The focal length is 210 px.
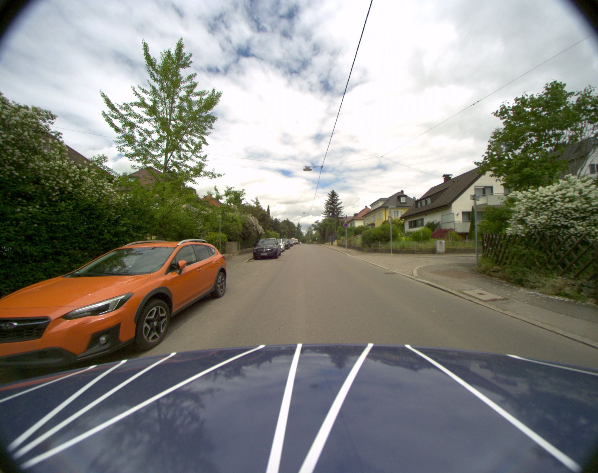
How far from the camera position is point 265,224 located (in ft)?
85.8

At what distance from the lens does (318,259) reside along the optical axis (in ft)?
55.0

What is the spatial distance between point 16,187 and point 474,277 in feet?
42.1

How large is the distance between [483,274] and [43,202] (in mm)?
12309

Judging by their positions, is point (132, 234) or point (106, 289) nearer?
point (106, 289)

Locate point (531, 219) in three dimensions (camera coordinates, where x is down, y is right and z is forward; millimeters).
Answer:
(-480, 5885, 5332)

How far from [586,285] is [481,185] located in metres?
24.0

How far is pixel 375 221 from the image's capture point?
45.9 meters

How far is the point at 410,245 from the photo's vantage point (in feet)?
58.5

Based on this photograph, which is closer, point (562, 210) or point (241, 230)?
point (562, 210)

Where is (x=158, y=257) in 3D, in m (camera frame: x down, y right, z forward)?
(0.35, -2.74, 4.04)

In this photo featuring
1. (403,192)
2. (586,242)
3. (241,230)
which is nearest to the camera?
(586,242)

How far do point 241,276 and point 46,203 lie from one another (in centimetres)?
643

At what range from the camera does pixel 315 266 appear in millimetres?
12984

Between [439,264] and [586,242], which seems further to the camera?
[439,264]

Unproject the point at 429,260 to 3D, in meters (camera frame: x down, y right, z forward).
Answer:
(1.59, 9.43, 15.30)

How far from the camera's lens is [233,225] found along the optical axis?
60.5 feet

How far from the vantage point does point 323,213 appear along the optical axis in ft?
255

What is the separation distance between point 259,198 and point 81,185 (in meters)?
54.2

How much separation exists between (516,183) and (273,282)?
8.82m

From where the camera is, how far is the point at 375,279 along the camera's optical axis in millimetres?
8970

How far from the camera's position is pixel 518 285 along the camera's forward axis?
18.5 ft

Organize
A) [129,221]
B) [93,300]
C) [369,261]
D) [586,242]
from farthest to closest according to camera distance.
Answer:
1. [369,261]
2. [129,221]
3. [586,242]
4. [93,300]
